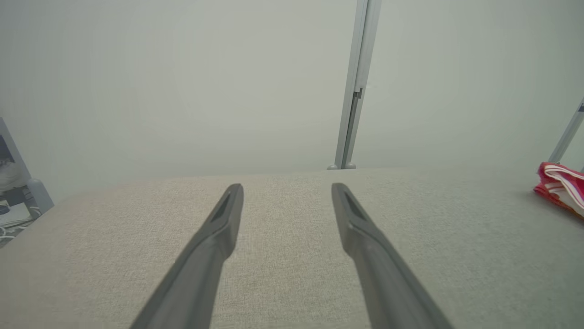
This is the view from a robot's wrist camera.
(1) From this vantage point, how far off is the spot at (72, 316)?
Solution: ~18.8 centimeters
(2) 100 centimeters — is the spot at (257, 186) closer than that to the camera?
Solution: Yep
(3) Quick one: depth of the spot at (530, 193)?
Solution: ~43.2 centimeters
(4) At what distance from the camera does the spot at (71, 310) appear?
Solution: ~19.3 centimeters
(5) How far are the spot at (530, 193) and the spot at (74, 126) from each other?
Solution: ~114.3 centimeters
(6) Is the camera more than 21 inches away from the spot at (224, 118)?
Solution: Yep
